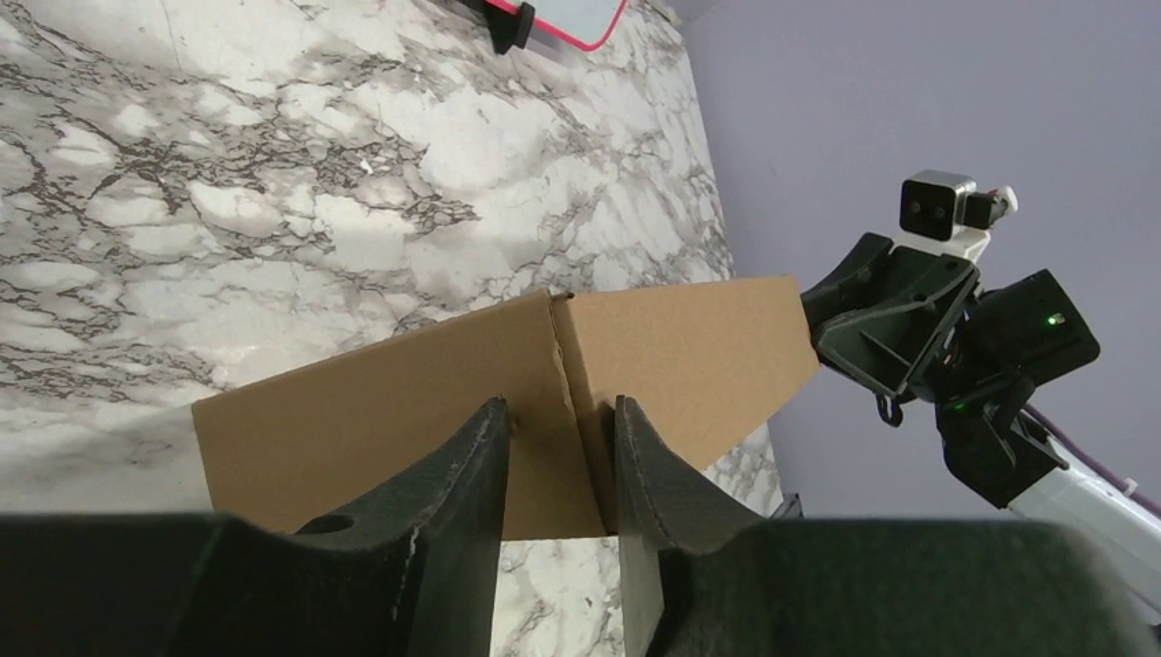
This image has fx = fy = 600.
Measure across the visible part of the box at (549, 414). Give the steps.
Actual size ≈ 24.6 cm
Edges: (197, 437), (787, 400)
Size in pixels = sqrt((787 - 197)^2 + (437 - 400)^2) = 591 px
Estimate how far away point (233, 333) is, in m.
0.252
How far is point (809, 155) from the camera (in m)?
0.839
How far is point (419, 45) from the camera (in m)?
0.383
